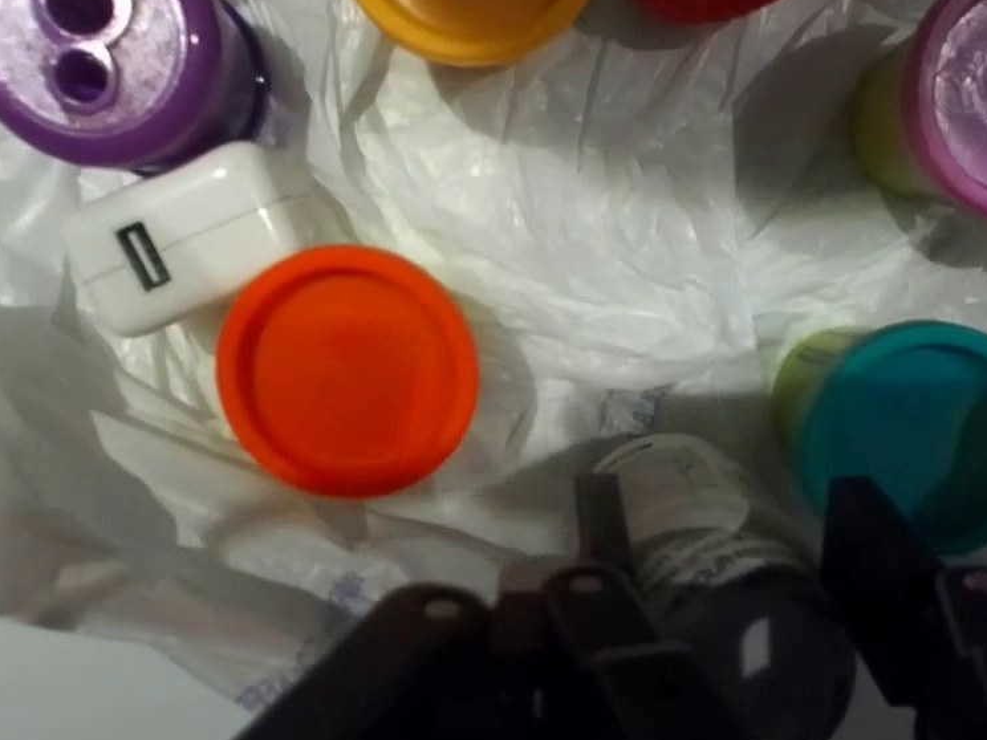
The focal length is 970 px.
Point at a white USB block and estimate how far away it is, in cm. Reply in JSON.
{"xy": [173, 242], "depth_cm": 19.2}
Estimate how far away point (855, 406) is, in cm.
19.9
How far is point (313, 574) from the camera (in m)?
0.20
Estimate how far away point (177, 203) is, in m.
0.19
